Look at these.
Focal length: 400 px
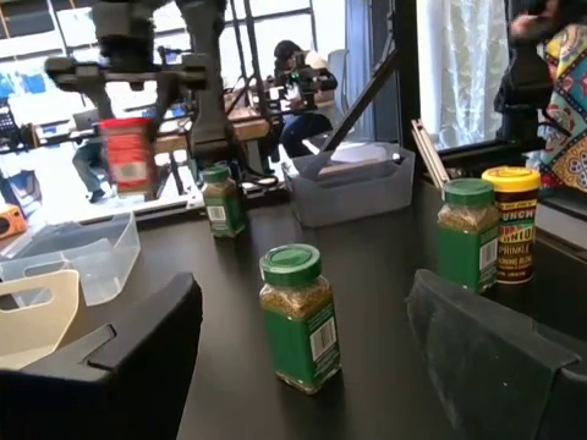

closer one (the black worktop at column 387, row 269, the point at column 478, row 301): The point at column 478, row 301
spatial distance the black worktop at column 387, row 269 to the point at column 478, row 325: 44.0 cm
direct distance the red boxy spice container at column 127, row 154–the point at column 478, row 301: 39.5 cm
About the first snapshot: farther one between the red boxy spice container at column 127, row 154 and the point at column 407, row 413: The red boxy spice container at column 127, row 154
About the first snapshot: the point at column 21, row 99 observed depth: 314.4 cm
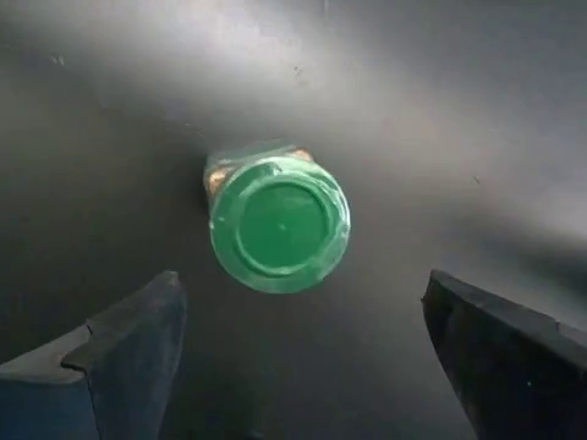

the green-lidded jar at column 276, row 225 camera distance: 12.2 cm
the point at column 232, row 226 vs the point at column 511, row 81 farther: The point at column 511, row 81
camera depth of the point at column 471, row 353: 8.7 cm
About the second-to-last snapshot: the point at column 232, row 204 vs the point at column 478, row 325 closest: The point at column 478, row 325
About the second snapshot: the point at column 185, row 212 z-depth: 22.4 cm
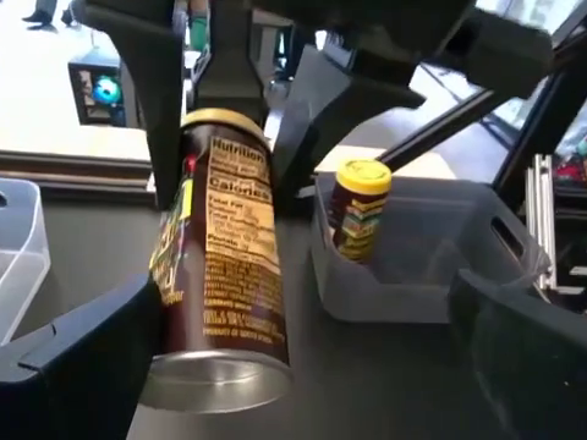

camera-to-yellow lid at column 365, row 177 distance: 36.1 cm
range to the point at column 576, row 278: 60.1 cm
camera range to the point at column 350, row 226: 38.3 cm
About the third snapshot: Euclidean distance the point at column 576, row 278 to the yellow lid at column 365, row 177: 44.2 cm
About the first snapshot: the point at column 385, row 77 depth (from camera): 85.0 cm
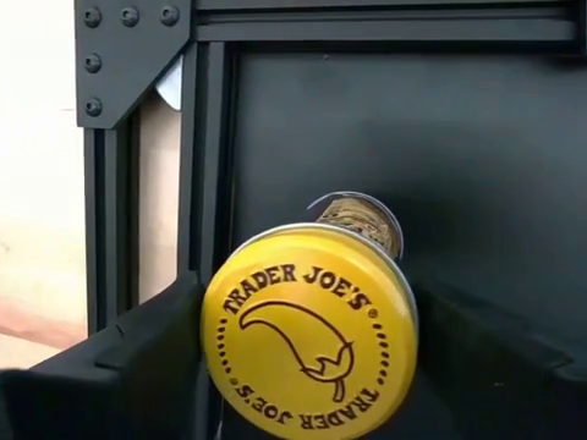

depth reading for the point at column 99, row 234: 20.3 cm
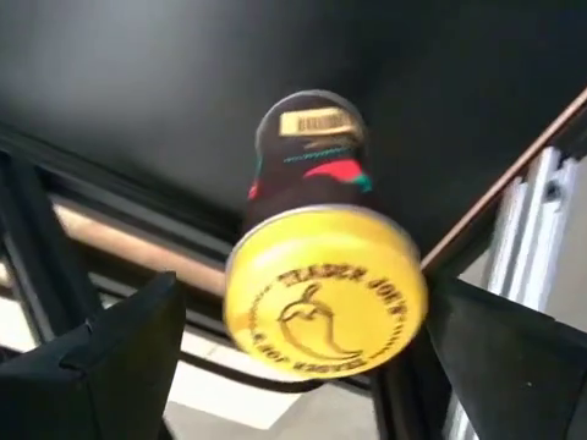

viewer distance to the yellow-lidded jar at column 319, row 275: 8.8 cm
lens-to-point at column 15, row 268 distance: 14.0 cm
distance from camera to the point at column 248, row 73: 16.6 cm
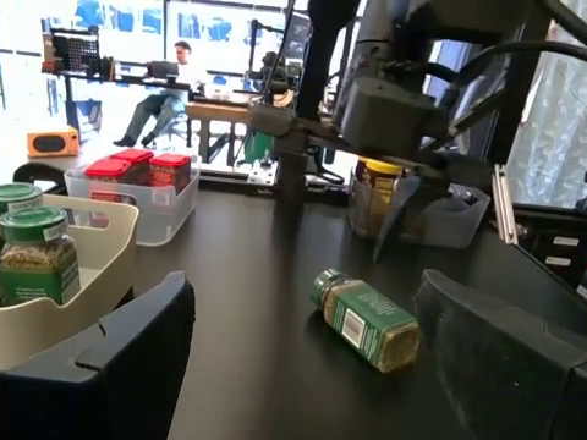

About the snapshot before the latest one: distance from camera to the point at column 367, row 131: 17.7 cm
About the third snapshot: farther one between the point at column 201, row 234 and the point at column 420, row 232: The point at column 420, row 232
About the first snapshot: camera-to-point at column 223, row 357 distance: 38.1 cm
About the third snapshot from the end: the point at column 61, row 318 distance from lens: 23.6 cm
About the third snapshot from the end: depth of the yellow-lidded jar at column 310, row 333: 8.2 cm
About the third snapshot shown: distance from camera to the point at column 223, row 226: 12.5 cm
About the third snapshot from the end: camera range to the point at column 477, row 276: 17.9 cm
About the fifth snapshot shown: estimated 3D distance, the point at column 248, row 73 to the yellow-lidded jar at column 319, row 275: 11.0 cm
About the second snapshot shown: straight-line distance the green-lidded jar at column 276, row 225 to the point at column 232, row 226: 1.3 cm
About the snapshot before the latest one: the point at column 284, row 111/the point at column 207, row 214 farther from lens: The point at column 207, row 214
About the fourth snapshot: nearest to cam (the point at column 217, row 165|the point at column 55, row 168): The point at column 217, row 165
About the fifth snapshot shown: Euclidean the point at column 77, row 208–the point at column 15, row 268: 5.0 cm
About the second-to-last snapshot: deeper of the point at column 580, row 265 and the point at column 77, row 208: The point at column 580, row 265
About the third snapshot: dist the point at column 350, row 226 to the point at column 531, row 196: 24.6 cm
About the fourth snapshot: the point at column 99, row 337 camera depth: 6.6 cm
